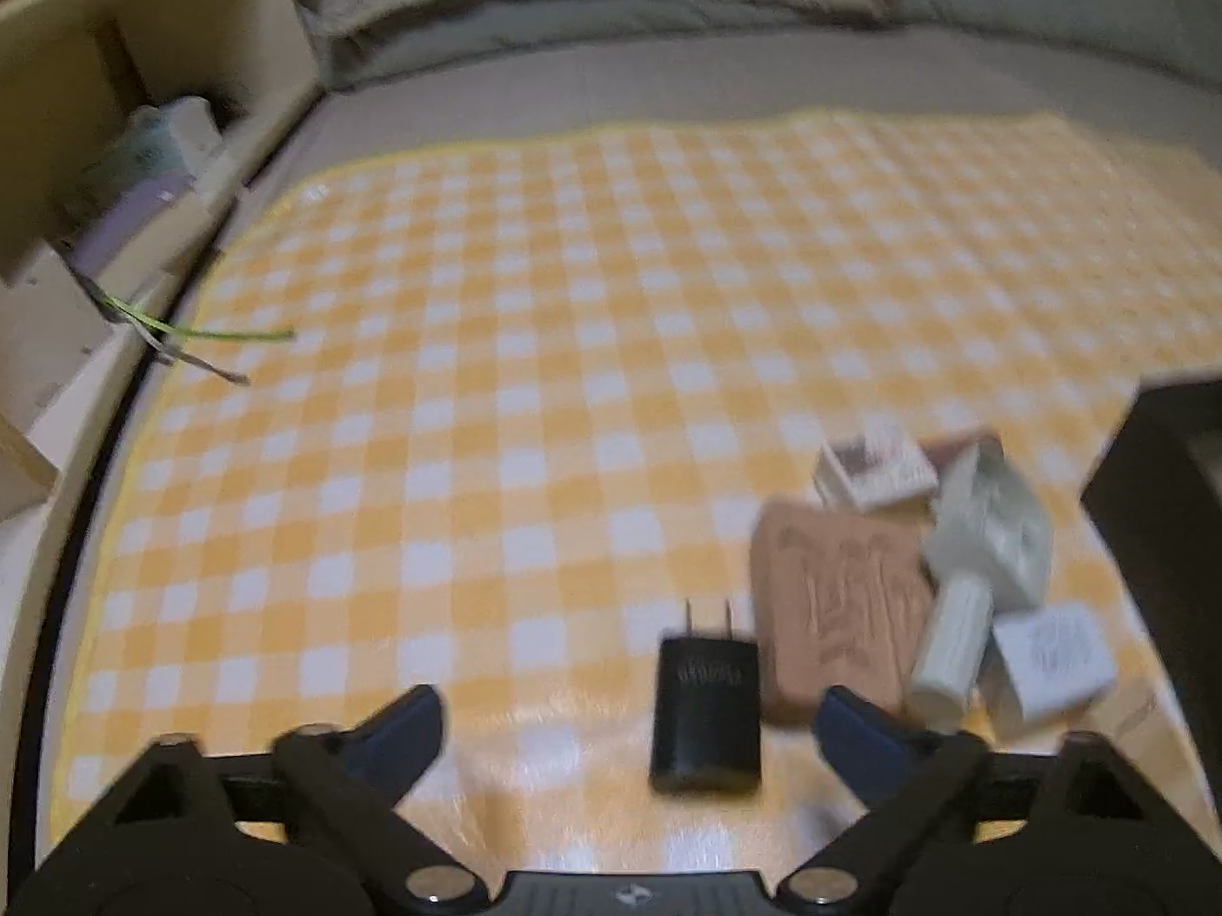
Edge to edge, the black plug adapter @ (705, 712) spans 1.2 inches.
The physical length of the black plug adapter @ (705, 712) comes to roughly 1.8 inches.
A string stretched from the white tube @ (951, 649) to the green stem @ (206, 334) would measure 16.4 inches.
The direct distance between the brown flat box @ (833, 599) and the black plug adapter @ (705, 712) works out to 2.1 inches.
